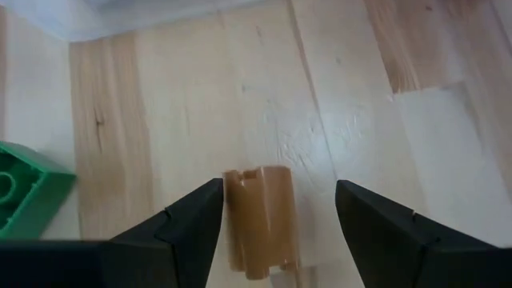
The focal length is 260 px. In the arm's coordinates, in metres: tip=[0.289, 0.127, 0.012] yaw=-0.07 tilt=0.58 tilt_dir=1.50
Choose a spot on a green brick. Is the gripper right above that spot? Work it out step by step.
Green brick: at (24, 192)
Where the gripper would land: (280, 189)
Error right in the picture ≈ -0.113 m
Error up in the picture ≈ -0.001 m
Picture right, in the arm's axes = (cos(yaw), sin(yaw)) = (cos(-0.07), sin(-0.07)) = (0.998, -0.070)
Picture up, in the arm's axes = (-sin(yaw), cos(yaw)) = (0.070, 0.998)
Move = error right × picture right + error up × picture up = -0.113 × (0.998, -0.070) + (-0.001) × (0.070, 0.998) = (-0.113, 0.007) m
Target = tip + move = (0.289, 0.127) + (-0.113, 0.007) = (0.176, 0.134) m
Distance to move = √((-0.113)² + 0.007²) = 0.113 m
Lined up (within 0.02 m)? 0.113 ≥ 0.02, so no
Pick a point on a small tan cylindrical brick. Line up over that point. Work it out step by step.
Small tan cylindrical brick: at (258, 220)
Where the gripper would land: (280, 189)
Error right in the picture ≈ -0.009 m
Error up in the picture ≈ -0.013 m
Picture right, in the arm's axes = (cos(yaw), sin(yaw)) = (cos(-0.07), sin(-0.07)) = (0.998, -0.070)
Picture up, in the arm's axes = (-sin(yaw), cos(yaw)) = (0.070, 0.998)
Move = error right × picture right + error up × picture up = -0.009 × (0.998, -0.070) + (-0.013) × (0.070, 0.998) = (-0.010, -0.012) m
Target = tip + move = (0.289, 0.127) + (-0.010, -0.012) = (0.279, 0.115) m
Distance to move = √((-0.010)² + (-0.012)²) = 0.016 m
Already lined up (within 0.02 m)? 0.016 < 0.02, so yes
